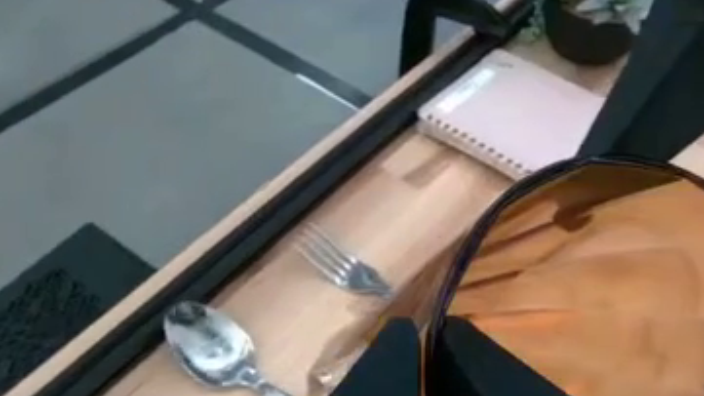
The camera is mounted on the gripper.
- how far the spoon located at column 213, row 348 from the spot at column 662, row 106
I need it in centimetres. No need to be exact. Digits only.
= 31
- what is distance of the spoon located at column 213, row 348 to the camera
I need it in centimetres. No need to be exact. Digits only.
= 38
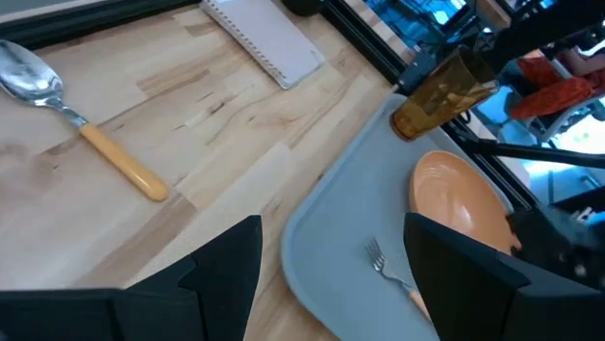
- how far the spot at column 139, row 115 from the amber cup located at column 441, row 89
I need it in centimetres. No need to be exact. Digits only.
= 42
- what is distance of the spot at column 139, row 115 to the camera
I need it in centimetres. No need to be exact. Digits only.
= 33
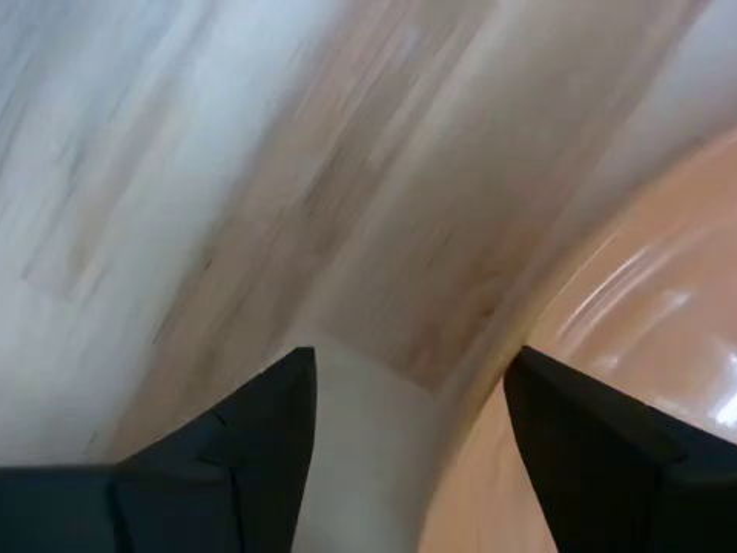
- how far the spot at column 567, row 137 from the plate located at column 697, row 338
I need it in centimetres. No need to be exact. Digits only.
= 7
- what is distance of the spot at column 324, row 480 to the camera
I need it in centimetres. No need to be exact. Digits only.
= 15
